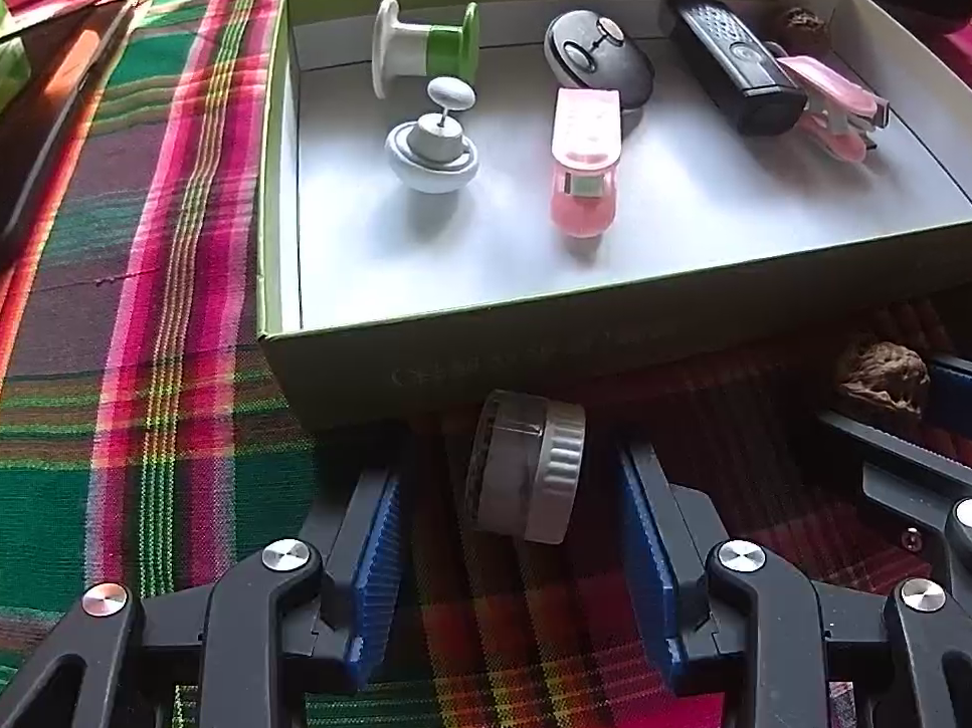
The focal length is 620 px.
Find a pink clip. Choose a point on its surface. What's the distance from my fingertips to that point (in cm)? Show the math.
Where the fingertips would meet: at (510, 442), depth ≈ 13.1 cm
Pink clip: at (587, 140), depth ≈ 15.4 cm
Ahead = object depth - fingertip depth = 15.4 - 13.1 = 2.3 cm
Right of the fingertips ≈ 2.0 cm
Down from the fingertips ≈ -7.1 cm
Distance = √(ahead² + right² + down²) = √(2.3² + 2.0² + (-7.1)²) = 7.7 cm
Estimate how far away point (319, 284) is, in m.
0.150
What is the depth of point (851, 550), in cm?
11.6
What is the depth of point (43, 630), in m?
0.091
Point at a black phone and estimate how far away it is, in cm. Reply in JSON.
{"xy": [11, 167], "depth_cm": 16.8}
